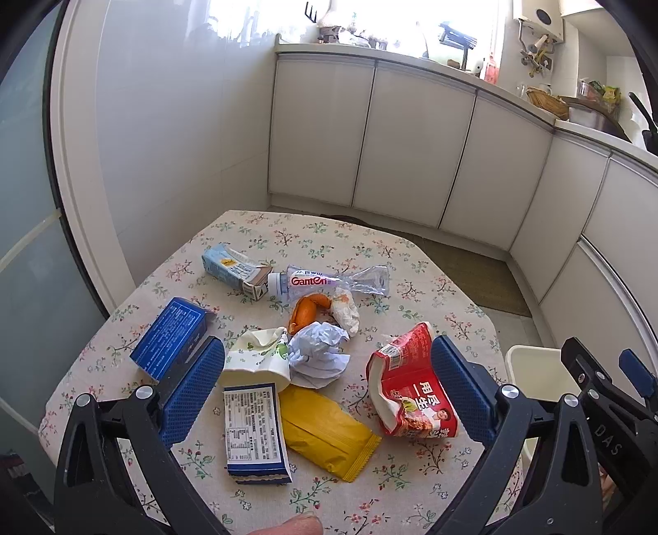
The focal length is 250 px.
depth to the milk carton at pixel (237, 269) (centimeters): 37.0
point (243, 423) depth from viewpoint (centimeters): 20.2
depth order point (452, 445) vs point (293, 484) - farther: point (452, 445)
Euclidean distance point (293, 484) to the milk carton at pixel (237, 269) (centimeters): 30.2
point (196, 248) to point (424, 230) dist (centimeters): 95.8
distance from camera to point (196, 248) (centimeters): 44.3
point (188, 116) depth value (centimeters): 48.9
